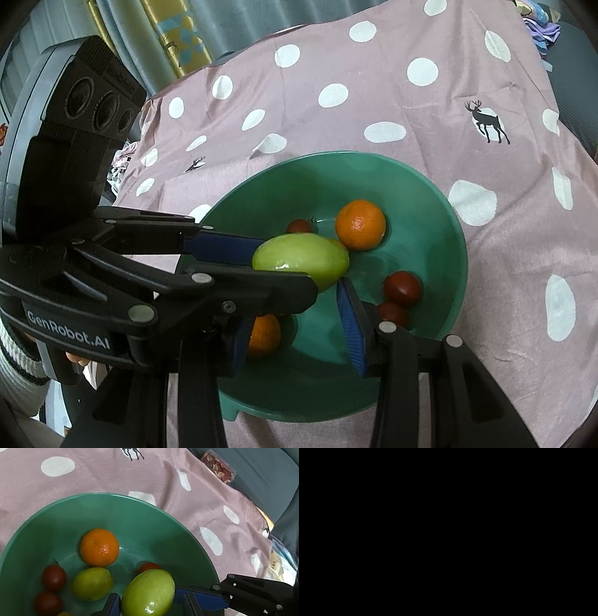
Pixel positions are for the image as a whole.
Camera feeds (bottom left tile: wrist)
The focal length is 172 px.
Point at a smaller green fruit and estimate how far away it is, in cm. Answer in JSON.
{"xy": [93, 584], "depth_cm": 16.4}
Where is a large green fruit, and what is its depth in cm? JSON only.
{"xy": [148, 597], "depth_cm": 10.9}
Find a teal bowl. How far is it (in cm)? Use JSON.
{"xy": [23, 535], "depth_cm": 11.8}
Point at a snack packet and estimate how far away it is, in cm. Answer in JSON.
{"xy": [218, 469], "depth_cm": 47.1}
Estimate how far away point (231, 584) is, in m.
0.149
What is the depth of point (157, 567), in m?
0.213
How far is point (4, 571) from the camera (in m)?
0.098
